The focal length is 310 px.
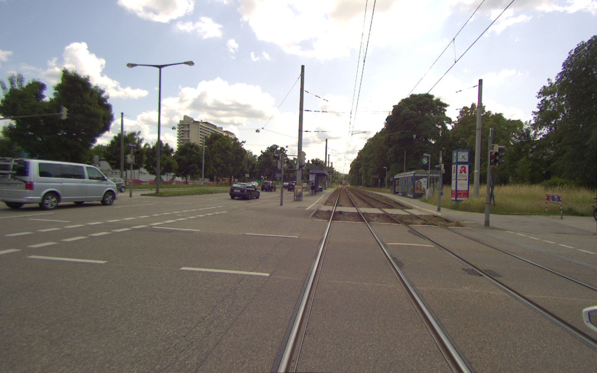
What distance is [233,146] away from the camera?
77.9m

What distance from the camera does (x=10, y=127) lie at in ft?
93.1

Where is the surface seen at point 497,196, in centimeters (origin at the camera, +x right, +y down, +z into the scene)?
(1196, 44, 1859)

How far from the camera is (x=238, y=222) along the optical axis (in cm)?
1048

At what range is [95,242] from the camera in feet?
21.1

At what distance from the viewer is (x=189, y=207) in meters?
14.7

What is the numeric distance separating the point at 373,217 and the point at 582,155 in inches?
1433

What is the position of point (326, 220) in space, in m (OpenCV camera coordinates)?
(1.01, 1.20, 12.10)

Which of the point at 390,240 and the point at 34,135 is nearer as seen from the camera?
the point at 390,240

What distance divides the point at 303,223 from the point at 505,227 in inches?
311

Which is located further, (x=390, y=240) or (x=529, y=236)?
(x=529, y=236)

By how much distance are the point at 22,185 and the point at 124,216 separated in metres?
4.49

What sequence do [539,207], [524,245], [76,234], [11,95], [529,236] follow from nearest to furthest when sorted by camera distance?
[76,234], [524,245], [529,236], [539,207], [11,95]

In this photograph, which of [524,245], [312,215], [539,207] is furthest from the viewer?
[539,207]

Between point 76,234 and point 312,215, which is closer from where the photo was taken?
point 76,234

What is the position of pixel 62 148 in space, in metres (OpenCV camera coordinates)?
(-24.24, -3.94, 31.21)

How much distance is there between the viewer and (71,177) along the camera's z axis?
13.4m

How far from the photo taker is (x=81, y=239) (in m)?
6.74

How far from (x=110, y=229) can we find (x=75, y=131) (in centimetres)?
3041

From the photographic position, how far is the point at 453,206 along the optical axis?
19.9 meters

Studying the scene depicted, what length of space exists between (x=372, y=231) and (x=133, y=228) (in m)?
6.99

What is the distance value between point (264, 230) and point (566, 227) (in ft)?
39.4

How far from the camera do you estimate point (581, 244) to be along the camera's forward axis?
8233 mm
